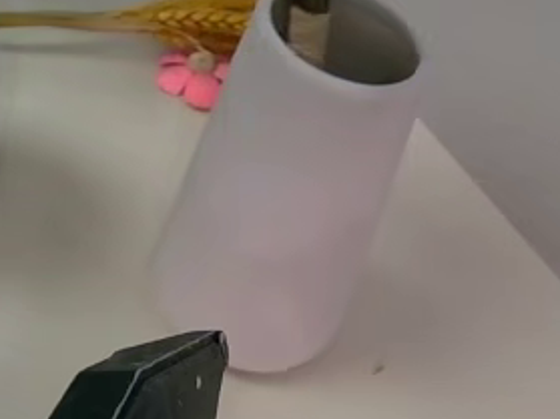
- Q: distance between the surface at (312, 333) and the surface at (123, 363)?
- 9.2 inches
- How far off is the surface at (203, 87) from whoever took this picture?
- 16.6 inches
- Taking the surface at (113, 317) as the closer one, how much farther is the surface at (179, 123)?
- 3.3 inches
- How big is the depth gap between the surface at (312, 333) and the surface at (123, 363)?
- 9.1 inches
